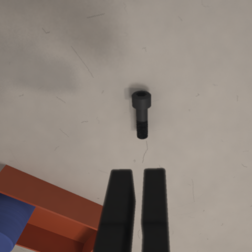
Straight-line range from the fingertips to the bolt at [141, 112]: 0.086m.
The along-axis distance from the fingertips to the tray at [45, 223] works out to 0.098m.
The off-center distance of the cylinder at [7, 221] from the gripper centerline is 0.122m left.
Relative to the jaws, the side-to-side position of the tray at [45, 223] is 0.125m left.
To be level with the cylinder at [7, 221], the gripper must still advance 0.050m.
